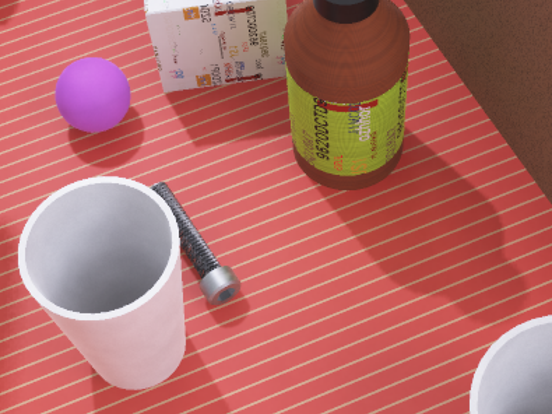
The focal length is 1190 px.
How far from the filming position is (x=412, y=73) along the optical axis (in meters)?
0.652

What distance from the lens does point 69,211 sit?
51.5cm

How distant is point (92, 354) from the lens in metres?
0.523

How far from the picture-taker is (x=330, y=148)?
585 millimetres

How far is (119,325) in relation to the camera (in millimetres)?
485

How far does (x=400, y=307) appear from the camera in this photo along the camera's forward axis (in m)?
0.582

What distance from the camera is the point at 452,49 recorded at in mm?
641

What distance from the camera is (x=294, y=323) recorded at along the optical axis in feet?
1.907

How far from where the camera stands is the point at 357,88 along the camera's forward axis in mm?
539
